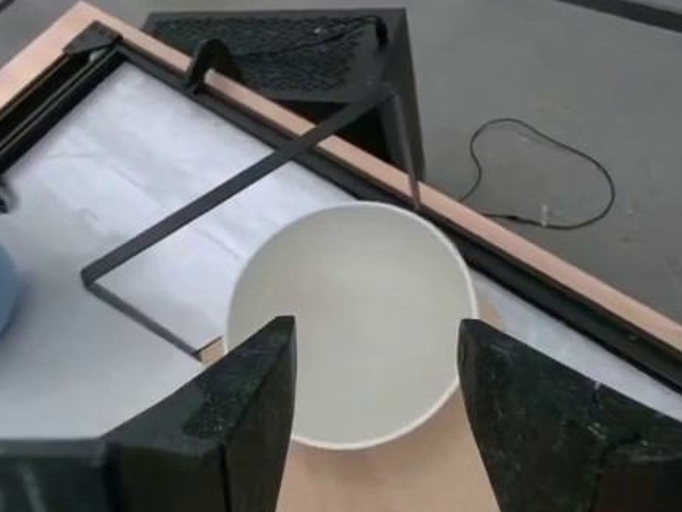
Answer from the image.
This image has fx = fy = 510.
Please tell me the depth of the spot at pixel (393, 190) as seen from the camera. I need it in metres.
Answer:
0.440
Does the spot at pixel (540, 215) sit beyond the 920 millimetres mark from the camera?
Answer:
Yes.
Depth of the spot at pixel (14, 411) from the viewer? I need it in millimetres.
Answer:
462
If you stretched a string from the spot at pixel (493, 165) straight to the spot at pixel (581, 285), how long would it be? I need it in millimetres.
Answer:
1102
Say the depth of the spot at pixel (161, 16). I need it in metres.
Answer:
1.096
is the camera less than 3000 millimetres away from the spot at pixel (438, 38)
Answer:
Yes.
